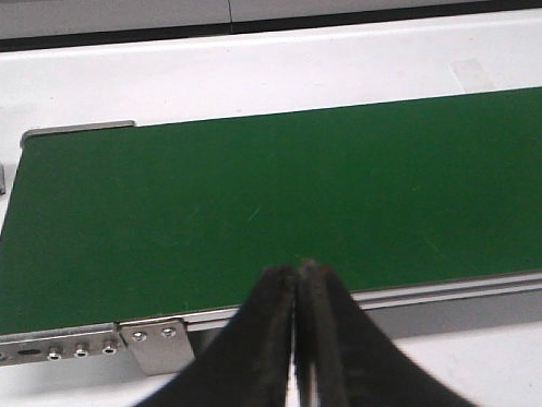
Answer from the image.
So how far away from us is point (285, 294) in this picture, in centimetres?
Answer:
~9.7 cm
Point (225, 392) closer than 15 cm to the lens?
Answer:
yes
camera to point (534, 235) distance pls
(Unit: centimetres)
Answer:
~31.5 cm
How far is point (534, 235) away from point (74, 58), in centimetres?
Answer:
~44.7 cm
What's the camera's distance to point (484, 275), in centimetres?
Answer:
~30.1 cm
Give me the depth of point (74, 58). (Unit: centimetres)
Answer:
~53.7 cm
